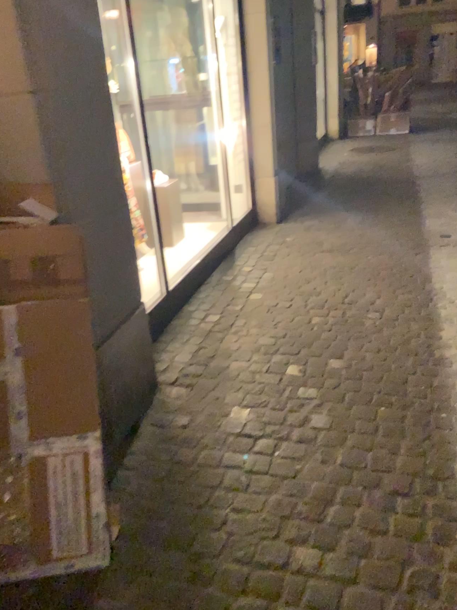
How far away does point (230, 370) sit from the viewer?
2816mm

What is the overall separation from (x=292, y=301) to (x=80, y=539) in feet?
7.05

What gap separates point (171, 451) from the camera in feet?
7.30

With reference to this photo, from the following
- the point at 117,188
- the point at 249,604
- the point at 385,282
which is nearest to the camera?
the point at 249,604

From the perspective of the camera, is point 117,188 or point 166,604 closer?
point 166,604

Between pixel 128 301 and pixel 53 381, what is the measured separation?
0.72m

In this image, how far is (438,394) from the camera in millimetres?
2478

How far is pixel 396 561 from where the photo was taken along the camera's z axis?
166cm

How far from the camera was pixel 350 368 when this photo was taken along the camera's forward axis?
274 cm

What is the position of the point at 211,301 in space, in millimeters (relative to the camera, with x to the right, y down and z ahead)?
(-108, -24, 3645)

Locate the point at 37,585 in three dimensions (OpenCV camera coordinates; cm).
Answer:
(-55, 81, 167)

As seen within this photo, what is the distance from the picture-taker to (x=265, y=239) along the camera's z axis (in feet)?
15.9

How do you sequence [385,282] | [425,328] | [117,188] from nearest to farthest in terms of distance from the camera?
[117,188] < [425,328] < [385,282]

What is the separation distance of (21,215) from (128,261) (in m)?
0.60

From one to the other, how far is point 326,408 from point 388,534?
0.73m

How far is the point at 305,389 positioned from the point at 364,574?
1.05 metres

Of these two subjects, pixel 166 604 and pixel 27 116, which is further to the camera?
pixel 27 116

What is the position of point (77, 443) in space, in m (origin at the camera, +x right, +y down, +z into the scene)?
(-0.45, 0.41, 1.71)

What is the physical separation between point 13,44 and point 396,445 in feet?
6.21

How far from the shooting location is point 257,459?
2140 millimetres

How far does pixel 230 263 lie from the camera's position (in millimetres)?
4311

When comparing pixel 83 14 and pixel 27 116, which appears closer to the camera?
pixel 27 116

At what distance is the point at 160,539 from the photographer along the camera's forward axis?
1802mm
